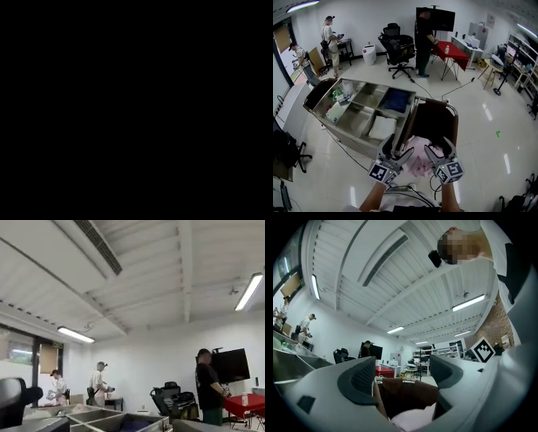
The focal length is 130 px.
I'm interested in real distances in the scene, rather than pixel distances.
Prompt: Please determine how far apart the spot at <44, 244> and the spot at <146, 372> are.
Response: about 3.56 m

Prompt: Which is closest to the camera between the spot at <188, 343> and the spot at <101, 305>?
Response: the spot at <101, 305>

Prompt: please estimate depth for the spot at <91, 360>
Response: about 4.37 m

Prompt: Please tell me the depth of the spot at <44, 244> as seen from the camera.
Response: about 1.15 m

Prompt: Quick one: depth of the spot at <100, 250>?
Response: about 1.39 m

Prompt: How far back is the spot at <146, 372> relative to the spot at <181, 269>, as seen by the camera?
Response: about 1.42 m

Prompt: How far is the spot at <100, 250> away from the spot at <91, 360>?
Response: about 3.77 m

